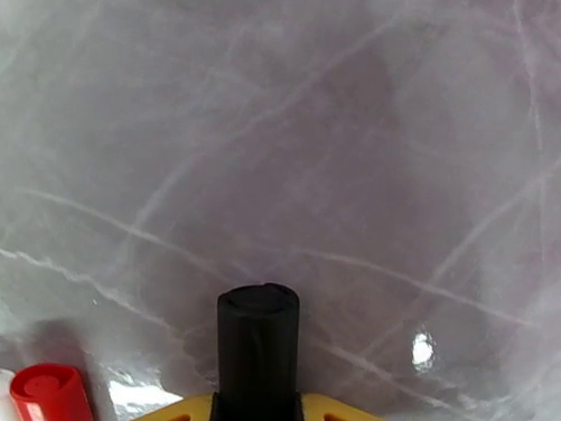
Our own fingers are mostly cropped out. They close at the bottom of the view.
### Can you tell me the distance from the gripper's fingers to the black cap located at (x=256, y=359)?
18 millimetres

